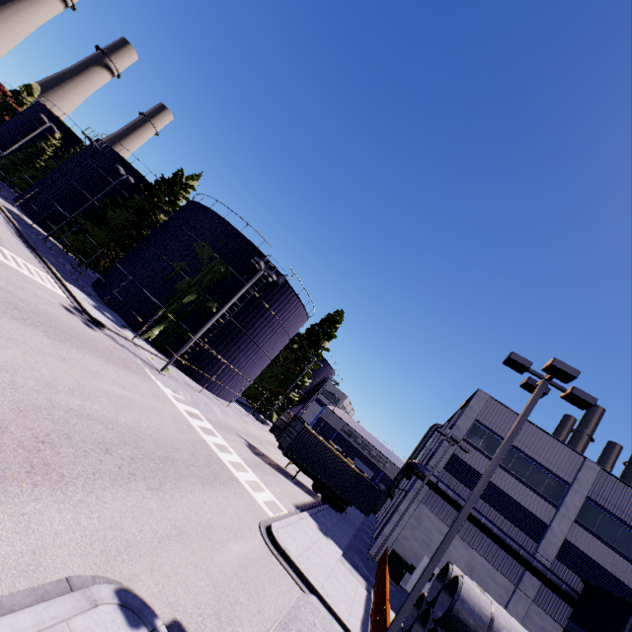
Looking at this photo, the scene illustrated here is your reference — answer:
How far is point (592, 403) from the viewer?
894cm

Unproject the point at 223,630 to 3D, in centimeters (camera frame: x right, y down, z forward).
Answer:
(-197, 671, 674)

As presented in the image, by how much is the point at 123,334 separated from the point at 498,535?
2825 centimetres

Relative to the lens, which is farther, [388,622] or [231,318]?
[231,318]

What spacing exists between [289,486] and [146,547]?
16.7 m

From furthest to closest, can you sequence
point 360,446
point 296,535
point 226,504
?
point 360,446 > point 296,535 > point 226,504

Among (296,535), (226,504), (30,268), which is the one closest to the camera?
(226,504)

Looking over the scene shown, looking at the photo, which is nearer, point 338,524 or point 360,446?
point 338,524

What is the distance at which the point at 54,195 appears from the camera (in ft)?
119

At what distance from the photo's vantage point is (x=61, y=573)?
517cm

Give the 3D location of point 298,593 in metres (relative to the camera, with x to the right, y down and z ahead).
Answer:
(-0.57, 9.20, 10.46)

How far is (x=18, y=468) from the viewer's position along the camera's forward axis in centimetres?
625

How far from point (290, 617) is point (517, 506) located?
68.0 feet

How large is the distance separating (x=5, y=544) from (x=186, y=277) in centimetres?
2387

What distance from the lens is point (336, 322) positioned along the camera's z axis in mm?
43875

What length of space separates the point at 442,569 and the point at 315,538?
6.17 m

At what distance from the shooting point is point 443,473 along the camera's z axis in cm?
2408

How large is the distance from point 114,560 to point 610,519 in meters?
29.4

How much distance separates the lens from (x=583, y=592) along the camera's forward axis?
17688 millimetres

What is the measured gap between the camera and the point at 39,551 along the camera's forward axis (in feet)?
17.1

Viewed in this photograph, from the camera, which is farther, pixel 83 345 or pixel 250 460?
pixel 250 460

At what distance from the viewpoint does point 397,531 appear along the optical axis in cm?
2278

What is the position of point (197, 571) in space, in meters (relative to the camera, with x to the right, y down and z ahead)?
(-2.88, 6.19, 7.66)
